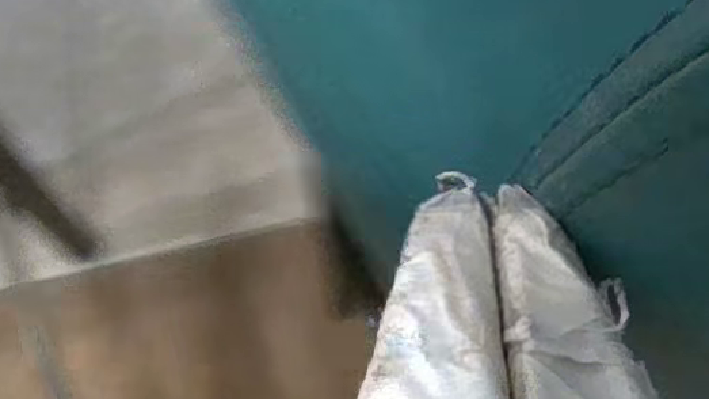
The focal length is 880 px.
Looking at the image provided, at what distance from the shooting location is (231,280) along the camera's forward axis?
0.88 meters

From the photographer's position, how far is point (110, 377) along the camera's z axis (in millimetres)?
840

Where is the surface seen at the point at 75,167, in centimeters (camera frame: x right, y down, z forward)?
(-29.9, -3.3, 96.6)

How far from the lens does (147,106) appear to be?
1.00 meters

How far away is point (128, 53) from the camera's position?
3.423 ft

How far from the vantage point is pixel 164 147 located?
38.21 inches

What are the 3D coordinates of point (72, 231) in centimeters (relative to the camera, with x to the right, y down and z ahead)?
(-26.2, 3.1, 83.6)

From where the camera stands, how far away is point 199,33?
1.04 meters

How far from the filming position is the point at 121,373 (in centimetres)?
84.1

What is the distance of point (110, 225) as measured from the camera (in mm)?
927

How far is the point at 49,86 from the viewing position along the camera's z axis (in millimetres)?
1031
